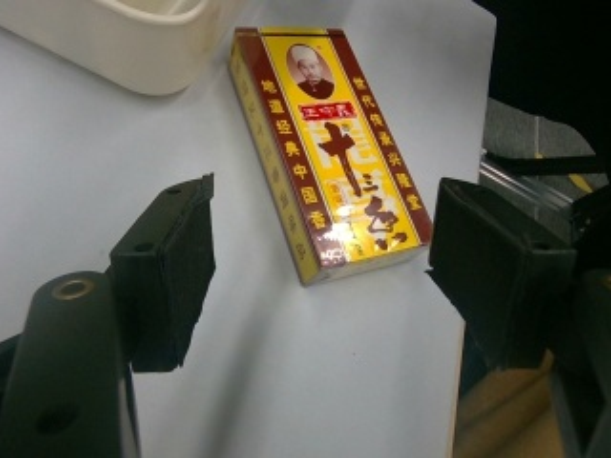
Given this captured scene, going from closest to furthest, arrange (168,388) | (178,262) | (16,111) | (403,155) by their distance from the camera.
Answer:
1. (178,262)
2. (168,388)
3. (16,111)
4. (403,155)

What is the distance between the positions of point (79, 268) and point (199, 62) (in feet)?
0.327

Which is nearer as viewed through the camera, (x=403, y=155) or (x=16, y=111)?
(x=16, y=111)

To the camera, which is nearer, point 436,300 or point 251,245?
point 251,245

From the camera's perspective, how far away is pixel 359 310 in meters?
0.178

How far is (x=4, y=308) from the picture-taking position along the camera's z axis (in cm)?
13.3

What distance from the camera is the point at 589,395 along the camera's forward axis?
0.222 ft

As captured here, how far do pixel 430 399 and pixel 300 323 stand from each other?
6.3 cm

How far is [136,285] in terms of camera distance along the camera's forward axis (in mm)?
75

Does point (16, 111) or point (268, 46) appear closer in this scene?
point (16, 111)

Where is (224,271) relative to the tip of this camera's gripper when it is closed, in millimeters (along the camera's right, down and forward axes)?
(-35, 22, 57)

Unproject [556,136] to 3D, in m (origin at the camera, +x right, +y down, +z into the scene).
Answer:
(0.937, -0.346, 1.555)

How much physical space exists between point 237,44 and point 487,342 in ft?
0.533

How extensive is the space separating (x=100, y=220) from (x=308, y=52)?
4.77 inches

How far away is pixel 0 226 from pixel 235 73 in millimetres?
117

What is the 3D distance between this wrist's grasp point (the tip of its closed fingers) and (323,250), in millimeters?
51

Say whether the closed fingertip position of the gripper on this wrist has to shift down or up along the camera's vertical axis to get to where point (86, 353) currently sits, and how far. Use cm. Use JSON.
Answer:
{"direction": "down", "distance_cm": 2.2}

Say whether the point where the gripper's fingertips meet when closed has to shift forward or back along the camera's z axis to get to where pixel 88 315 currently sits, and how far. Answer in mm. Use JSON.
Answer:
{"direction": "back", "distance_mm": 42}

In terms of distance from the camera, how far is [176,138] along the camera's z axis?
0.598 ft

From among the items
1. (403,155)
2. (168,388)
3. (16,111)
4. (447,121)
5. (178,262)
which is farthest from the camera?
(447,121)

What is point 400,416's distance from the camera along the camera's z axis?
0.164m

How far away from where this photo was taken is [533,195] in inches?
52.94

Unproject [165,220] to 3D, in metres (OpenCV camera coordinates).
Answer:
(-0.029, -0.002, 0.086)

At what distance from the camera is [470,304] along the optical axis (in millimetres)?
93

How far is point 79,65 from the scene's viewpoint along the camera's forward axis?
18.0 centimetres

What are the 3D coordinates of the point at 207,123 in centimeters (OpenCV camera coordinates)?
(-4.6, -4.9, 19.1)
